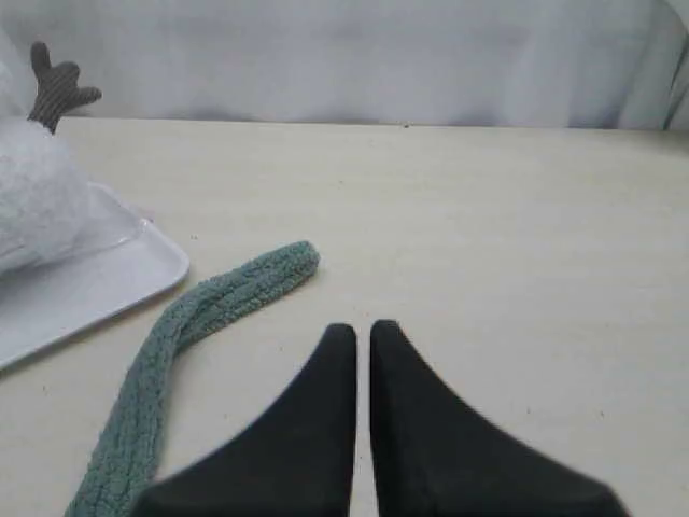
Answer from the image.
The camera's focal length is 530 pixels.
[request] Estimate the distance from the camera to the snowman at pixel (31, 204). Report lengths in m.
[reply] That's 0.379 meters.
[request] What's farther from the viewpoint: the surface at (675, 327) or the surface at (585, 66)?
[reply] The surface at (585, 66) is farther.
[request] Please estimate how far the surface at (558, 390) lies from the snowman at pixel (31, 204). Report lengths in m.
[reply] Close to 0.384 meters.
[request] Of the surface at (116, 71) and the surface at (558, 390), which lies nearer to the camera?
[reply] The surface at (558, 390) is nearer the lens.
[request] How far does the surface at (553, 324) lie from the point of view of this shot? Report lengths in m.
[reply] Its depth is about 0.405 meters.
[request] What distance is the surface at (598, 169) from the camera at? Report lengths in m.
[reply] Depth: 0.631 meters.
[request] The surface at (675, 327) to the surface at (585, 66), how far? Report lengths in m.
[reply] About 0.402 meters.
[request] From where this photo was taken, how far away is the surface at (152, 186)? Report lengths in m.
[reply] Roughly 0.555 meters.
